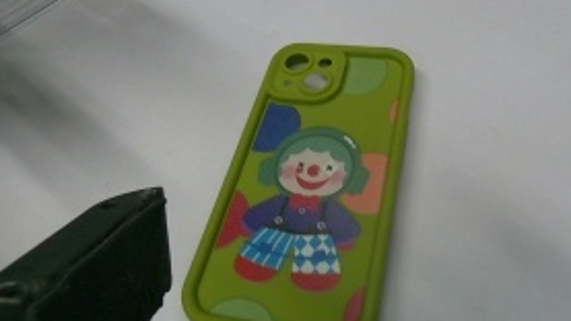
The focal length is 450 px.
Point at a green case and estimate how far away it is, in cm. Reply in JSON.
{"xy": [285, 276], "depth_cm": 17.1}
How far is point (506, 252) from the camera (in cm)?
17.6
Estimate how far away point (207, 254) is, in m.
0.18
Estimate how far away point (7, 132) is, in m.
0.25
